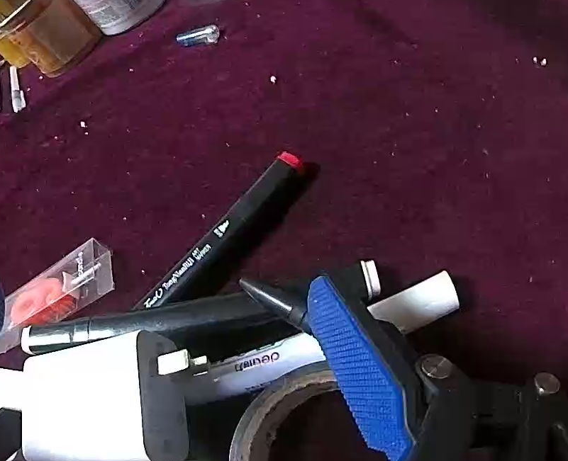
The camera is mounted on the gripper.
Weighing the spot at column 373, row 225 against the spot at column 18, row 123 for camera distance, the nearer is the spot at column 373, row 225.
The spot at column 240, row 92 appears at a camera distance of nine inches.
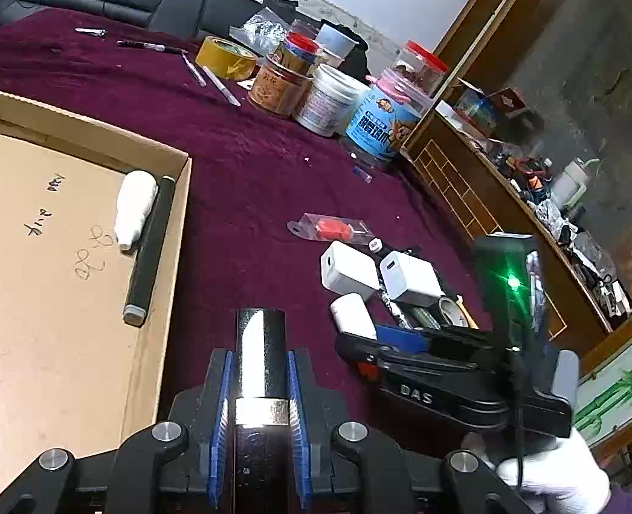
Weighing the spot at column 98, row 282 against the spot at column 112, row 188 for camera distance, the nearer is the spot at column 98, row 282.
The spot at column 273, row 34 appears at a camera distance of fifty inches.
